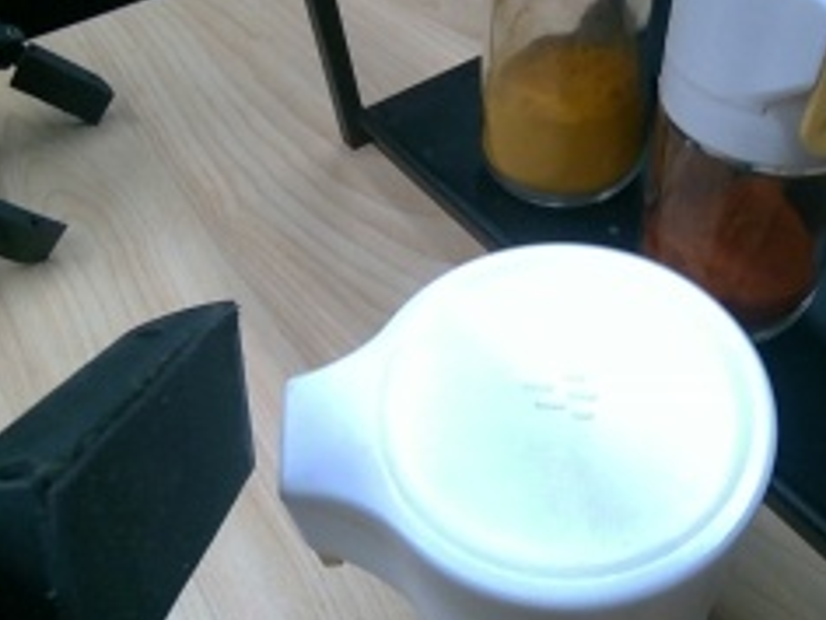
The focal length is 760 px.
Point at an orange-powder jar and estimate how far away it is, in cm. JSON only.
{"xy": [568, 68], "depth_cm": 25.3}
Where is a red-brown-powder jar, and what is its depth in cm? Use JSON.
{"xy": [778, 85], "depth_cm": 17.0}
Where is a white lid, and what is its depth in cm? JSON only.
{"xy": [568, 429], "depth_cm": 10.3}
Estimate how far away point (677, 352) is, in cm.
11.1
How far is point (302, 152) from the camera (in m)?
0.354
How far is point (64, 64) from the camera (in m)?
0.353
